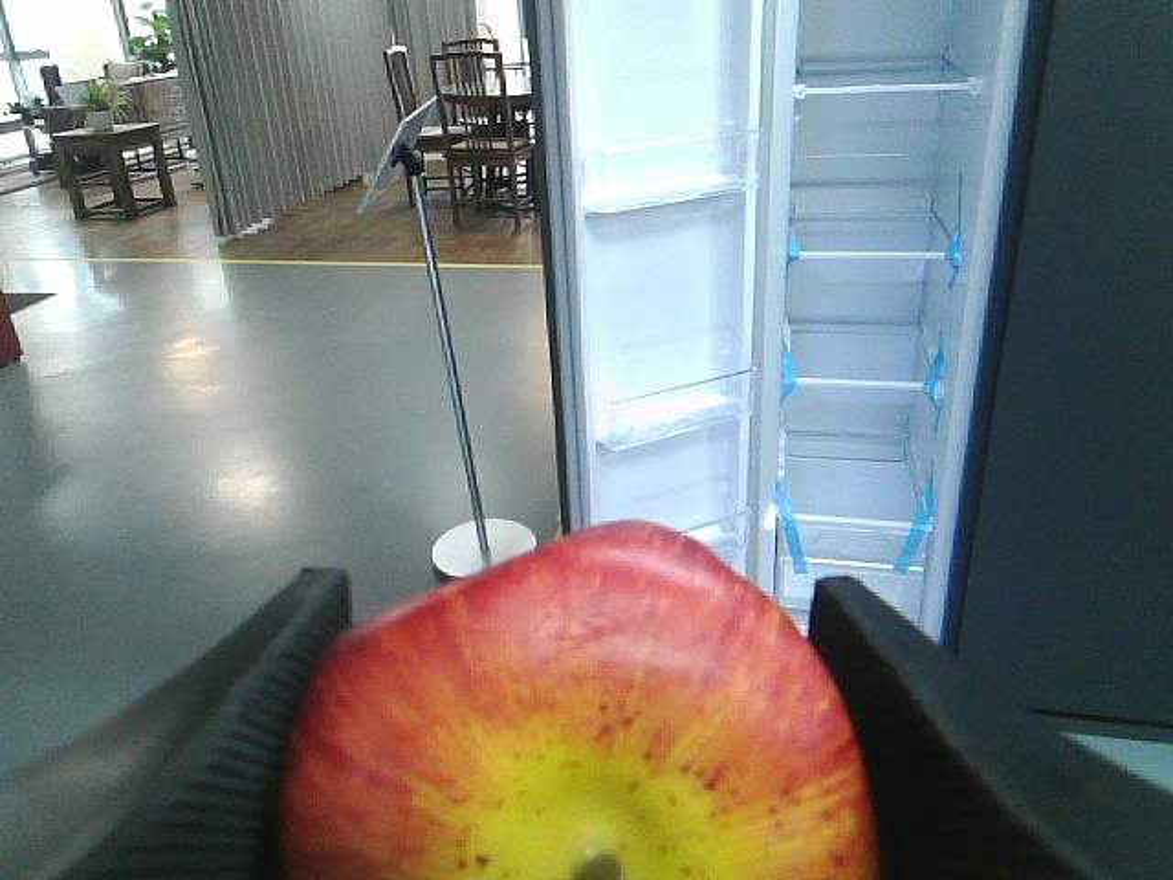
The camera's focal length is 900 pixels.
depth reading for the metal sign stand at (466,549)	237 centimetres
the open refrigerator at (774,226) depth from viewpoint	150 centimetres
